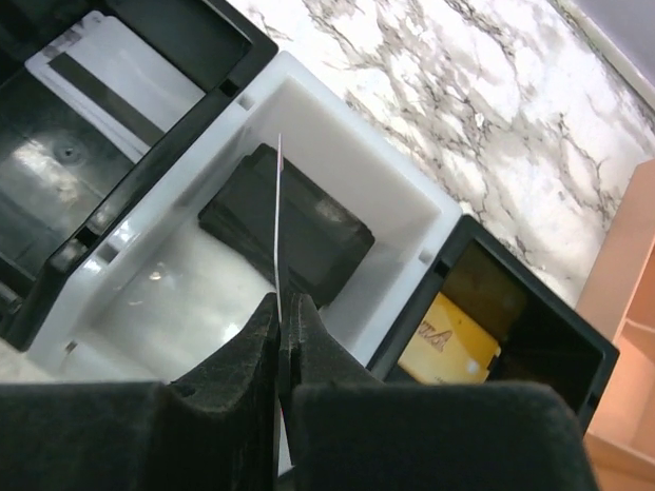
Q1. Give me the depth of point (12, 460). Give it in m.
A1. 0.029

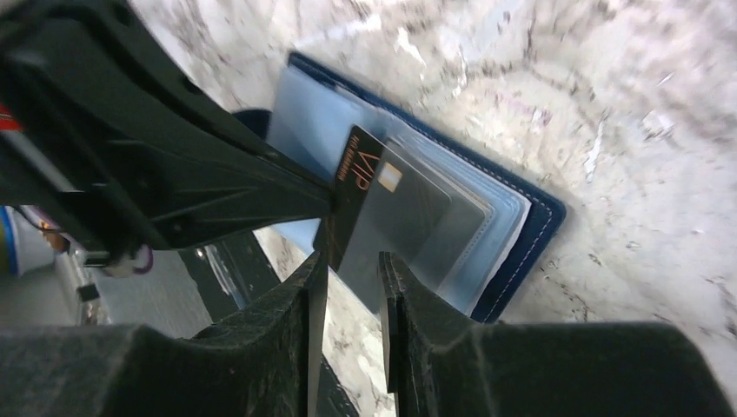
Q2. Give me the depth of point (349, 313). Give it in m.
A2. 0.221

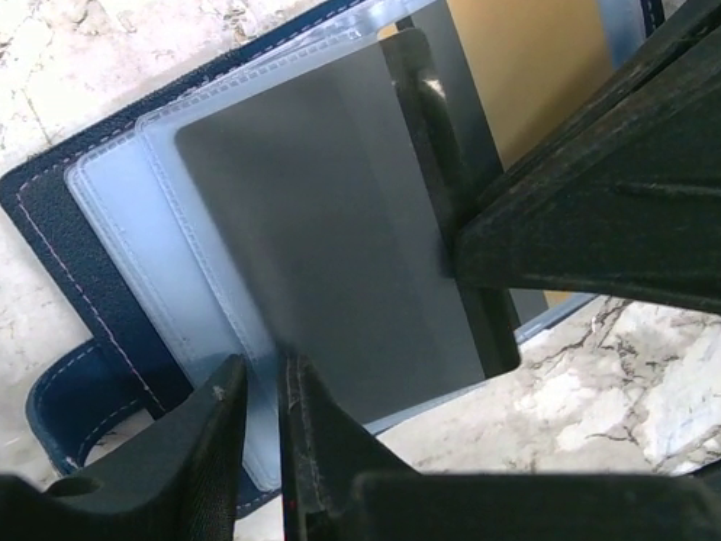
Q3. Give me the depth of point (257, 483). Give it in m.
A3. 0.157

